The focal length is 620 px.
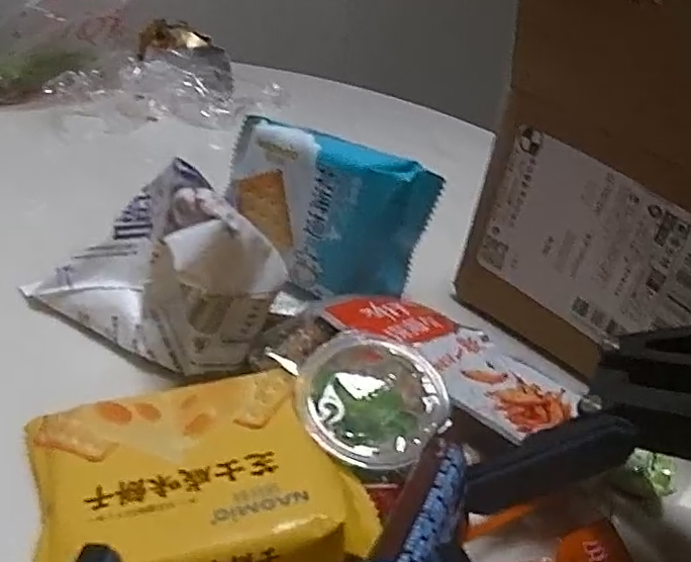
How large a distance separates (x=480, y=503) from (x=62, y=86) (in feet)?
1.726

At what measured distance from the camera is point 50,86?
0.514 meters

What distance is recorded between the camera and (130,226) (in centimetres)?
23.7

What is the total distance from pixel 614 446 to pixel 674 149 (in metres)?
0.133

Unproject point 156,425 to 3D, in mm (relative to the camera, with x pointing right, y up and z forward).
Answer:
(-55, -41, 171)

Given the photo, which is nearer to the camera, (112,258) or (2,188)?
(112,258)

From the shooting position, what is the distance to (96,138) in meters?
0.477

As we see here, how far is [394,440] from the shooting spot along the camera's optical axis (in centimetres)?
17.9

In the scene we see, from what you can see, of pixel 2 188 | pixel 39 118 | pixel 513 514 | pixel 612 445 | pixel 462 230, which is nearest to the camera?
pixel 612 445

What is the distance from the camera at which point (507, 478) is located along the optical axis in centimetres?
16.8

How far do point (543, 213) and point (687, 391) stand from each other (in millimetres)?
135

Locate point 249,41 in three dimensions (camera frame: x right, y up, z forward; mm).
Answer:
(-214, 581, 1400)

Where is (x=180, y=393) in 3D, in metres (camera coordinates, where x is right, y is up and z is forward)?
(-0.051, -0.034, 0.184)

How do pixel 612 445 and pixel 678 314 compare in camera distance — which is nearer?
pixel 612 445

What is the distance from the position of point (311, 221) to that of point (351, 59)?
147.3 cm

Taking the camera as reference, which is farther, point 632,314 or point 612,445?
point 632,314

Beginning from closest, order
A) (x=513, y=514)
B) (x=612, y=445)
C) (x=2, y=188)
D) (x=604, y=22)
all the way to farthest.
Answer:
(x=612, y=445), (x=513, y=514), (x=604, y=22), (x=2, y=188)

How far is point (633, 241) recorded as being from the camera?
24.9cm

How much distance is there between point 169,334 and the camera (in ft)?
0.701

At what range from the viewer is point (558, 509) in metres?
0.200

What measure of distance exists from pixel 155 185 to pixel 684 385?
196 mm

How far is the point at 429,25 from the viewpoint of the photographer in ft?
5.791

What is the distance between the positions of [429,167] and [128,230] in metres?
0.364
